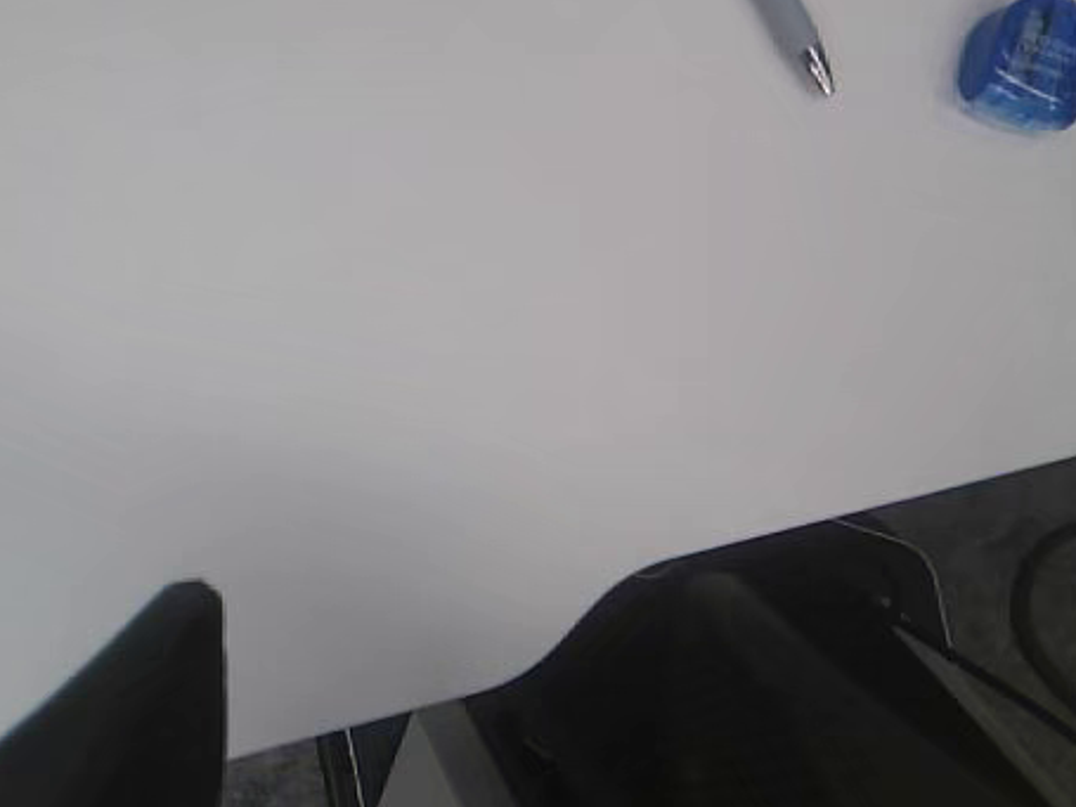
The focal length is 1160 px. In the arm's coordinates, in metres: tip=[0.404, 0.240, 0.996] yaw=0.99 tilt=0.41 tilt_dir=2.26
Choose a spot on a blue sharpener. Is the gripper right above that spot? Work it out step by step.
Blue sharpener: pixel (1029, 62)
Going straight down, the gripper lands at: (340, 480)
Gap right in the image ~ 0.211 m
Gap up in the image ~ 0.131 m
Image right, in the arm's axes = (cos(yaw), sin(yaw)) = (cos(0.99), sin(0.99)) = (0.549, 0.836)
Image up, in the arm's axes = (-sin(yaw), cos(yaw)) = (-0.836, 0.549)
Move = gap right * image right + gap up * image up = 0.211 * (0.549, 0.836) + 0.131 * (-0.836, 0.549) = (0.006, 0.248) m
Target = tip + move = (0.404, 0.240) + (0.006, 0.248) = (0.410, 0.488) m
Distance to move = sqrt(0.006**2 + 0.248**2) = 0.248 m
Lined up (within 0.02 m)? 0.248 >= 0.02, so no
